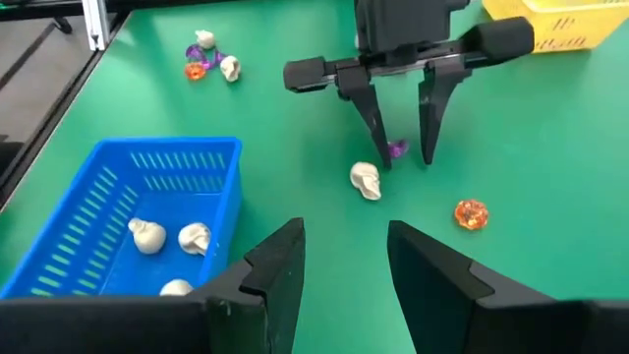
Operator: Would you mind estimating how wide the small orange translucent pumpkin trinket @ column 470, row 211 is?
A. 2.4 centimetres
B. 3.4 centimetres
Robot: A
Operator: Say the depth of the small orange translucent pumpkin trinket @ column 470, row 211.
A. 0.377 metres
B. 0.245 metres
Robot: B
